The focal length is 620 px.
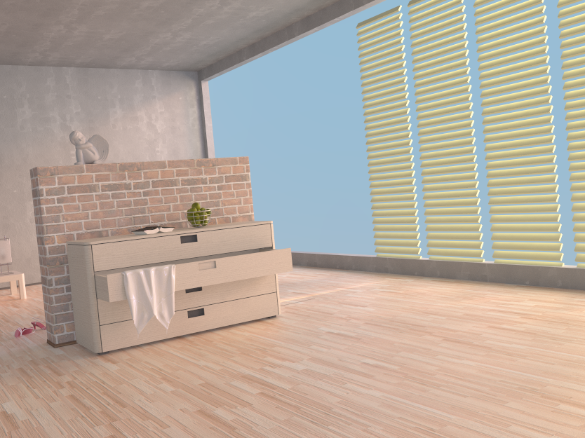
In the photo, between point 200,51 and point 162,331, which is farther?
point 200,51

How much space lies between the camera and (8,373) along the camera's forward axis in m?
3.08

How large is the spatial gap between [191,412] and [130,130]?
5846 millimetres

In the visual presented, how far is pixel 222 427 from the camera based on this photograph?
211 cm

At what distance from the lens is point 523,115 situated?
13.9ft

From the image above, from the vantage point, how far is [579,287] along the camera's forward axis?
3.98 metres

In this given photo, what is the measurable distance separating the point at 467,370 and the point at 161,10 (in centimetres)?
421

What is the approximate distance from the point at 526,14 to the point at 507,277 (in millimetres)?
1792

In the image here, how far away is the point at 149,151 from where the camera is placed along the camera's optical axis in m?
7.75

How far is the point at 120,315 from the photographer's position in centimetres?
335

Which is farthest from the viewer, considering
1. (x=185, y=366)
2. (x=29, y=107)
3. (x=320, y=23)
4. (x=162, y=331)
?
(x=29, y=107)

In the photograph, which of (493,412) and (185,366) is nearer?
(493,412)

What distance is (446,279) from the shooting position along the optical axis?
486 centimetres

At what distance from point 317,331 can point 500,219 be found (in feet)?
5.87

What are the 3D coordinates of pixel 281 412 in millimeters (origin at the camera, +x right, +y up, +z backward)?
(-39, -689, -2215)

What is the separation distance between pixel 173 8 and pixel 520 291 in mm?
3663

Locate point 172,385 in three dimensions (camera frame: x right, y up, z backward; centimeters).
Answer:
(-51, -71, -265)

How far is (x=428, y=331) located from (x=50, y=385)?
6.09 feet

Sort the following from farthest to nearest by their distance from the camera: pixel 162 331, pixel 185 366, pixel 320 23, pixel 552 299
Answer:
1. pixel 320 23
2. pixel 552 299
3. pixel 162 331
4. pixel 185 366

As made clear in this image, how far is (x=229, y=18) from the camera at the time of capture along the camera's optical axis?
587 cm

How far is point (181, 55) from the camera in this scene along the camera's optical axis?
713 centimetres

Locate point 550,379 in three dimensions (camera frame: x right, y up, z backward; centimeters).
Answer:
(96, -60, -233)

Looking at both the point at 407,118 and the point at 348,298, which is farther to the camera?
the point at 407,118
